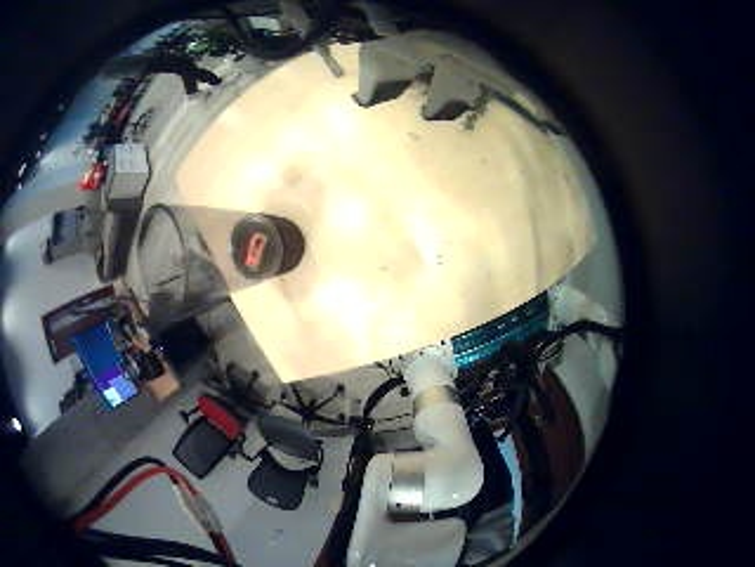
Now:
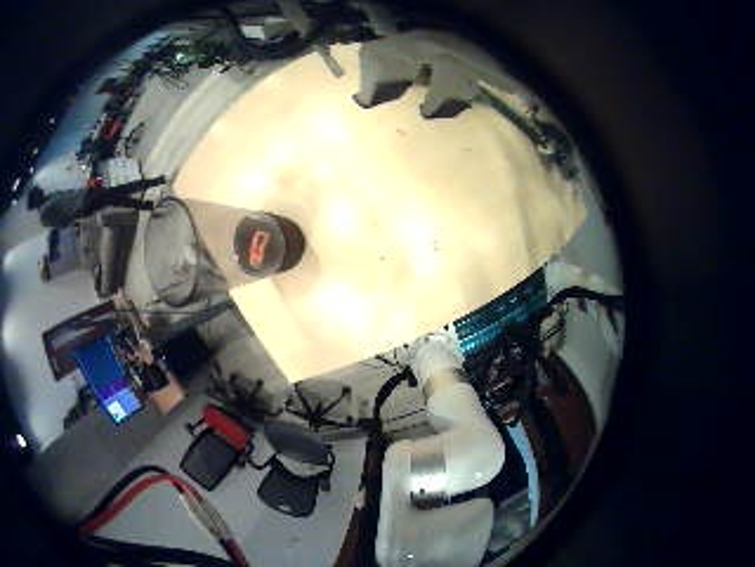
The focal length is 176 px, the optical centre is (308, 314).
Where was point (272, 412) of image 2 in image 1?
[266, 404]
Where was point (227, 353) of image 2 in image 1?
[225, 343]
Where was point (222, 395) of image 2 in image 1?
[218, 384]
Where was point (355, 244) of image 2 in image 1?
[356, 250]
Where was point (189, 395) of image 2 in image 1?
[185, 384]
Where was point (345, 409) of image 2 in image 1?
[338, 407]
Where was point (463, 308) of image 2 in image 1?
[463, 325]
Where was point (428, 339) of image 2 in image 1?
[423, 352]
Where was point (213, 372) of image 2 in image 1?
[210, 360]
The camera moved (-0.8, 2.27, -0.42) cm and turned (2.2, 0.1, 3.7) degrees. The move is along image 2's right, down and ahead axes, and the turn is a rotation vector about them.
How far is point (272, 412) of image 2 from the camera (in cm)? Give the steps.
Same point in image 1: (266, 404)
Lens distortion: too large to triangulate
Depth by eye ≈ 182.1 cm
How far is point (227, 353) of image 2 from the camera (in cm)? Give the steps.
Same point in image 1: (225, 343)
Lens distortion: small
Corrected for the turn = (225, 343) rotated by (-2.2, -0.1, -3.7) degrees = (226, 355)
Parallax in y = 355 - 353 = 2 px, too small to triangulate
Depth by eye ≈ 173.3 cm
